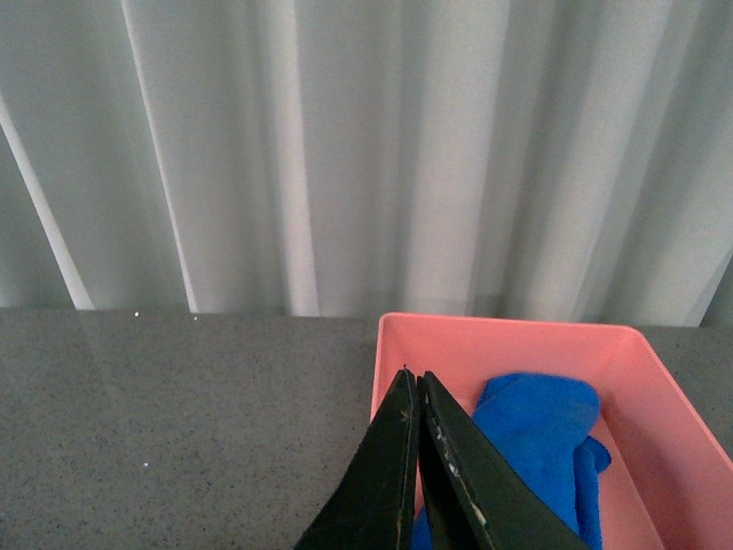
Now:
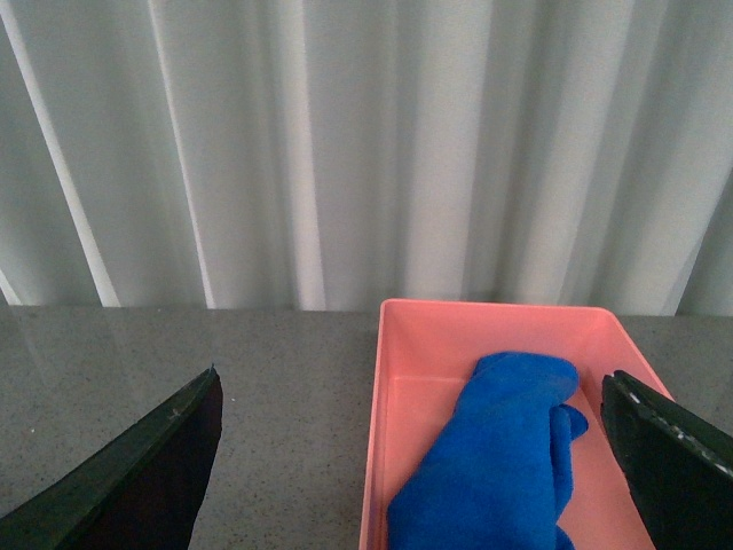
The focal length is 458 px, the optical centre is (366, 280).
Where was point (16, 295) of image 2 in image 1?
out of view
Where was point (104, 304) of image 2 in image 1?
[77, 306]
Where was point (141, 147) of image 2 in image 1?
[112, 134]
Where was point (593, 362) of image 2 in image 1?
[616, 385]
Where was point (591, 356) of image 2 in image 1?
[614, 378]
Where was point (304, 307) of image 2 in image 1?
[295, 313]
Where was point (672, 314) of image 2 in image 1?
[697, 325]
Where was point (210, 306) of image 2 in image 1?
[192, 310]
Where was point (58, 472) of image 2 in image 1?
[8, 512]
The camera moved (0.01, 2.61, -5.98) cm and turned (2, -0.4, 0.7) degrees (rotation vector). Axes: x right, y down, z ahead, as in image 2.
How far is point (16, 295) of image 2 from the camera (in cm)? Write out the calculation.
Same point in image 1: out of view, so can't triangulate
Estimated depth ≈ 69.3 cm
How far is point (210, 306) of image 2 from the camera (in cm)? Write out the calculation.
Same point in image 1: (192, 310)
Lens distortion: small
With the camera's turn undone = (192, 310) rotated by (-2, 0.4, -0.7) degrees = (196, 328)
Disparity in y = 328 - 306 = 22 px
Pixels from centre = 328 - 280 = 48 px
Depth = (focal length · move down - pixels from centre · move ahead) / disparity = (458 · 2.61 - 48 · (-5.98)) / 22 = (1195.38 - (-287.04)) / 22 = 1482.42 / 22 = 67.4 cm
